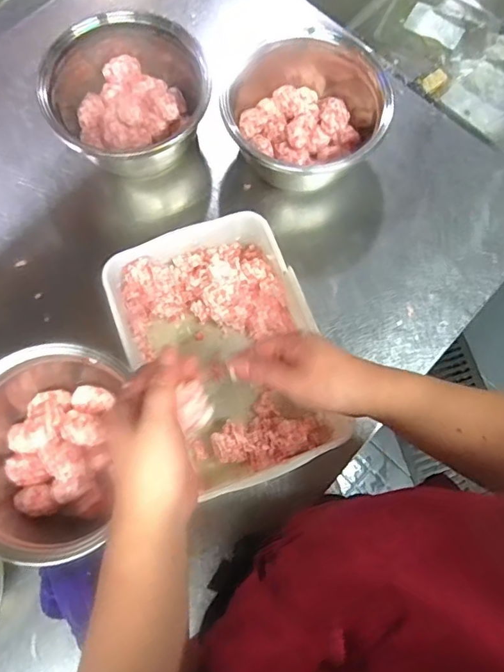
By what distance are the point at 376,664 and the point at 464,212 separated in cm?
60.8

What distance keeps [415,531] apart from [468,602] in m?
0.08

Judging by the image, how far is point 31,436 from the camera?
56.1 centimetres

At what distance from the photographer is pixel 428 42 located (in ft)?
3.70

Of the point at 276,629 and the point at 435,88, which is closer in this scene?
the point at 276,629

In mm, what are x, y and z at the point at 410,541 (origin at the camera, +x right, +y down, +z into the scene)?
(96, 124, 309)

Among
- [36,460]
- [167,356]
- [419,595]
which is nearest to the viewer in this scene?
[419,595]

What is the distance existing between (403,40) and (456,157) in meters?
0.54

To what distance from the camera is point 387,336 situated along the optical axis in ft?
2.17

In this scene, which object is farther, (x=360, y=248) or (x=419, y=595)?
(x=360, y=248)

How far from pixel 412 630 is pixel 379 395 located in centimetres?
20.2

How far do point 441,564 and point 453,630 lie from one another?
4.3cm

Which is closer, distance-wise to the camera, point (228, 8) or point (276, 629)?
point (276, 629)

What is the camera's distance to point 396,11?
3.686 feet

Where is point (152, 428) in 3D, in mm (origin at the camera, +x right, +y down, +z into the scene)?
(-71, 65, 362)

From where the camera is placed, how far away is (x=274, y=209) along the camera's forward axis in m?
0.71

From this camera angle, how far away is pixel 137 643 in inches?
11.99

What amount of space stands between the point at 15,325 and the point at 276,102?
1.511ft

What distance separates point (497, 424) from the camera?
0.38 metres

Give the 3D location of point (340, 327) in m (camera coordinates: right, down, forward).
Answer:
(0.115, -0.011, 0.662)

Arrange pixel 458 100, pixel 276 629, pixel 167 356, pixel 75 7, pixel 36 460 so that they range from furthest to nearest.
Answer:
pixel 458 100, pixel 75 7, pixel 36 460, pixel 167 356, pixel 276 629

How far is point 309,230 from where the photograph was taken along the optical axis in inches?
27.25

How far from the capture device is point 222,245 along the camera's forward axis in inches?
25.55
